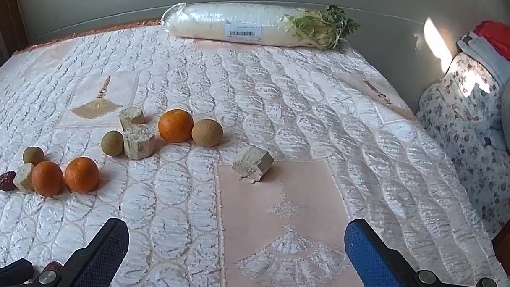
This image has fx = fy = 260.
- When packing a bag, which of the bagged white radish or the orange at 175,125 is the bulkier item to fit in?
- the bagged white radish
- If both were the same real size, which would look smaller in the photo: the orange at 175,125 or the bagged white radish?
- the bagged white radish
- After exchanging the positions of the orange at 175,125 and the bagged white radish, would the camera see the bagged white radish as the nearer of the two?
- yes
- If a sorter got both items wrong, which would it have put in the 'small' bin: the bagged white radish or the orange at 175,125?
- the bagged white radish
